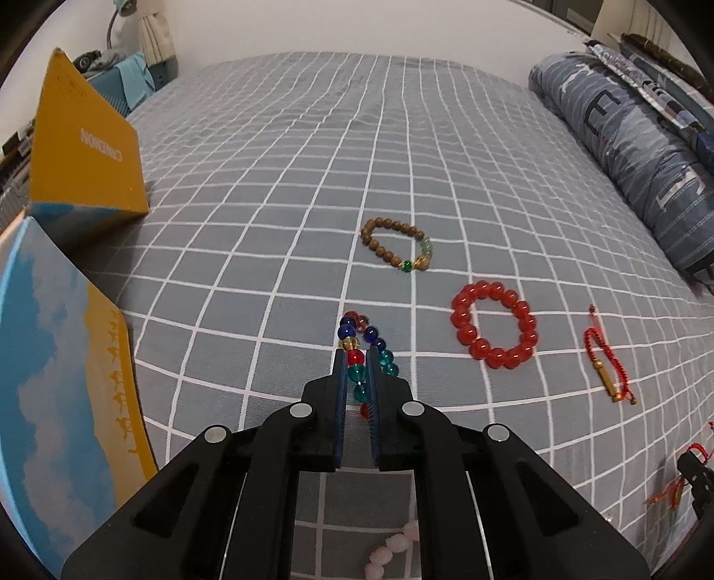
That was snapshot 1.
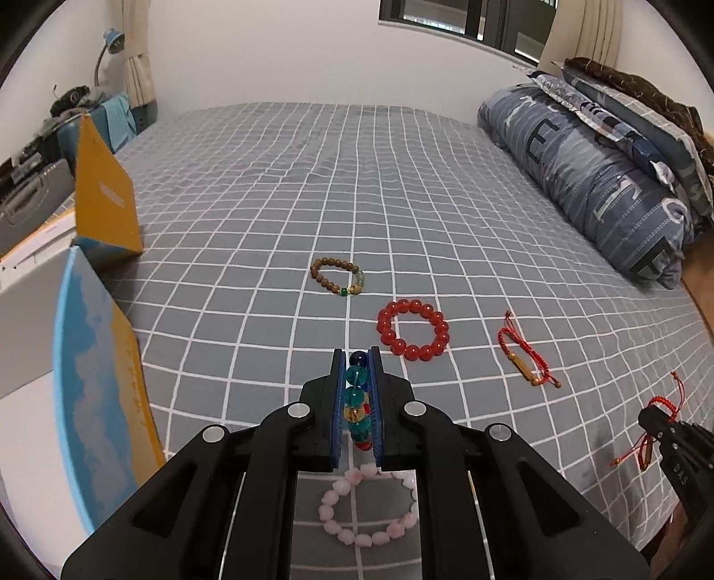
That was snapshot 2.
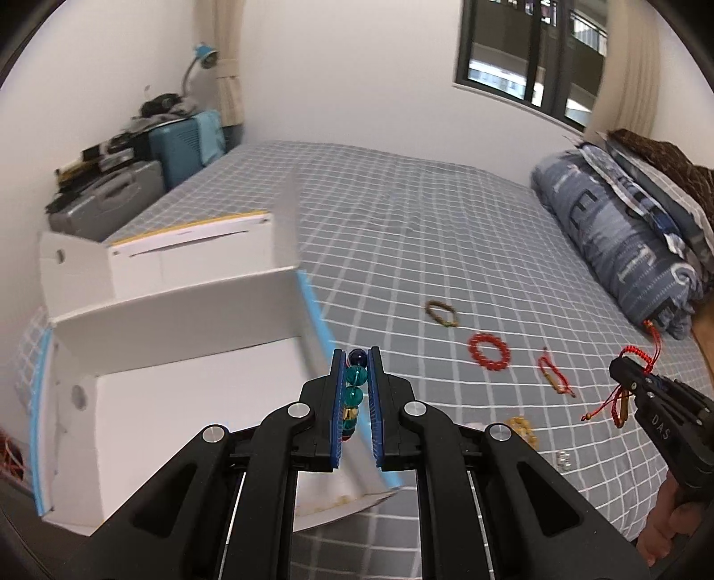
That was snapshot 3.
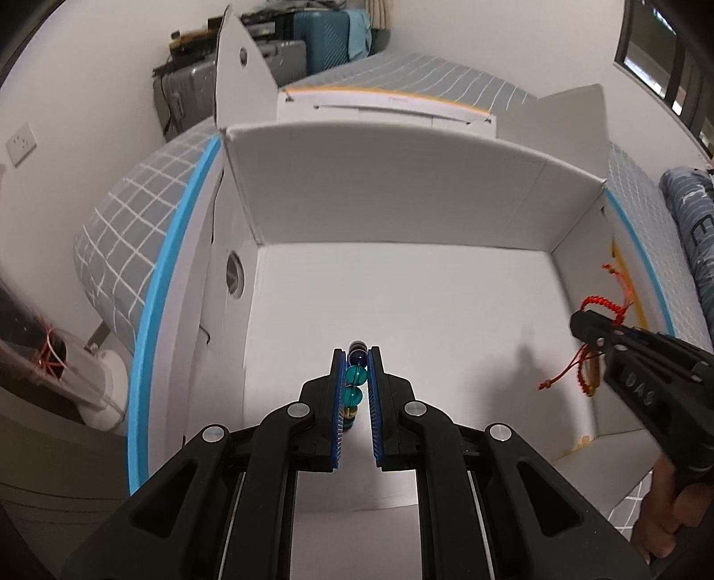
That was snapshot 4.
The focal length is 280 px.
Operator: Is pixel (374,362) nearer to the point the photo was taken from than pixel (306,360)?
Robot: Yep
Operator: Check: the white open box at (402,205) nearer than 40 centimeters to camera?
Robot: Yep
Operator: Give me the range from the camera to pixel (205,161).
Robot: Roughly 12.0 centimeters
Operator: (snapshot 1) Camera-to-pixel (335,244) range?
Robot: Roughly 22.5 centimeters
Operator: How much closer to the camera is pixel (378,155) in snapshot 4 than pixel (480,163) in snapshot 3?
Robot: 88.1 centimeters
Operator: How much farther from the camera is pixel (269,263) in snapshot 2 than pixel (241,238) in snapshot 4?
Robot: 12.3 centimeters
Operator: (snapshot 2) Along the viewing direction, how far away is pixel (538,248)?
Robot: Roughly 41.8 centimeters
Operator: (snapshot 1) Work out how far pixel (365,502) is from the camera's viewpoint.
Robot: Roughly 11.6 centimeters
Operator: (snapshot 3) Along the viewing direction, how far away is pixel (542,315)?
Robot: Roughly 46.6 centimeters
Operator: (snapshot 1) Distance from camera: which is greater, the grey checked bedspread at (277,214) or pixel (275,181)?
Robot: Pixel (275,181)
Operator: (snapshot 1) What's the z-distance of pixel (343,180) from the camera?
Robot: Roughly 28.9 centimeters
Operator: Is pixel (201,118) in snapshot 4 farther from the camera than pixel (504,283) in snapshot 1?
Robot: Yep
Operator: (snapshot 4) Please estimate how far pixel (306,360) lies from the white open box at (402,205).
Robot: Roughly 13.8 centimeters
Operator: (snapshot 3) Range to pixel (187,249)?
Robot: Roughly 42.5 centimeters
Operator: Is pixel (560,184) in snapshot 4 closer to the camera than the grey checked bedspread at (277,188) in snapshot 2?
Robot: Yep
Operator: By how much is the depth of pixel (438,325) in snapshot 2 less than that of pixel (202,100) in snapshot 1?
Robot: 26.8 centimeters
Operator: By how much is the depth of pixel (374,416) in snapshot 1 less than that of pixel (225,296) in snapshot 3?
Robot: 18.8 centimeters
